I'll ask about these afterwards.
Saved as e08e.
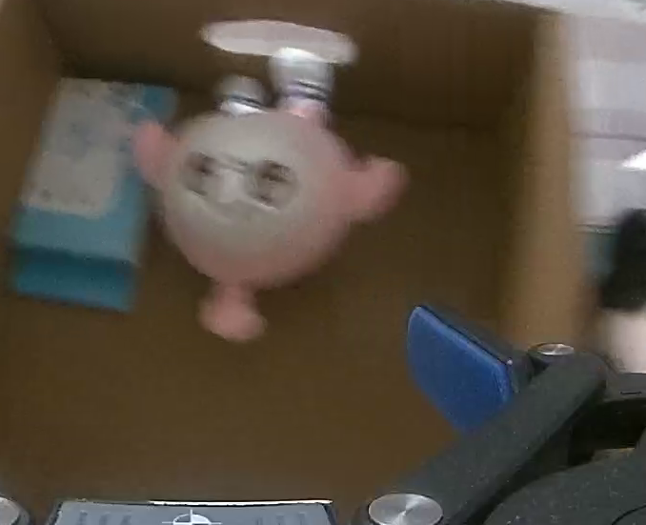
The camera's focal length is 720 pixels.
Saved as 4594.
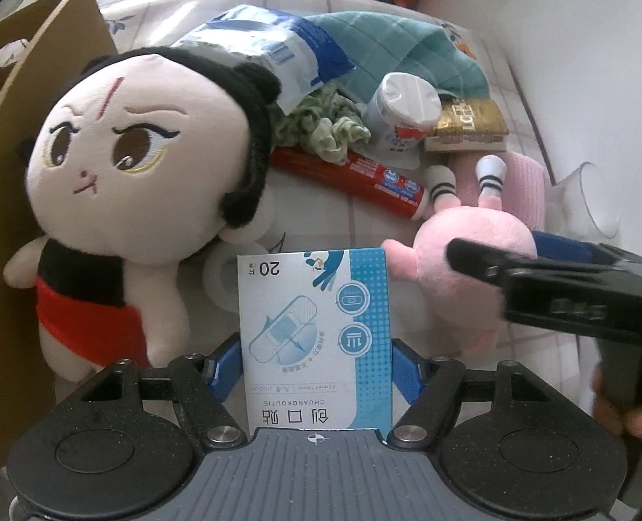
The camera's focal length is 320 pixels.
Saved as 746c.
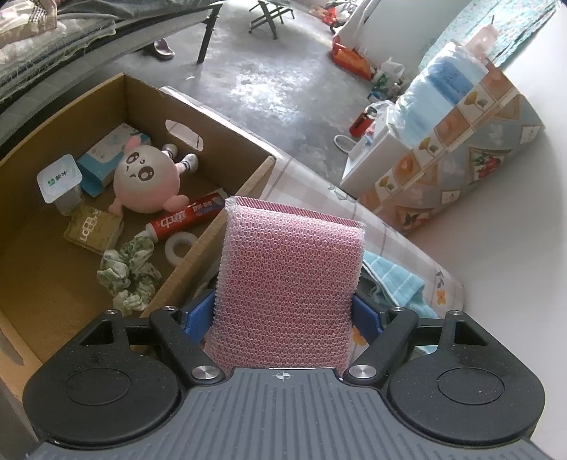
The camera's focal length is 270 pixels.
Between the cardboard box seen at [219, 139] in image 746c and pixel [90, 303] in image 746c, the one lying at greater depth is the cardboard box seen at [219, 139] in image 746c.
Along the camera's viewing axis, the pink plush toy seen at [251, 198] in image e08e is 31.3 cm out.
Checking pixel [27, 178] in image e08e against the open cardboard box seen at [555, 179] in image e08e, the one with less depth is the open cardboard box seen at [555, 179] in image e08e.
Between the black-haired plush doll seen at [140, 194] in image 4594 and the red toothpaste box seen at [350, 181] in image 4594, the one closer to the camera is the black-haired plush doll.
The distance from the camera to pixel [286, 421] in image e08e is 34.8 cm.
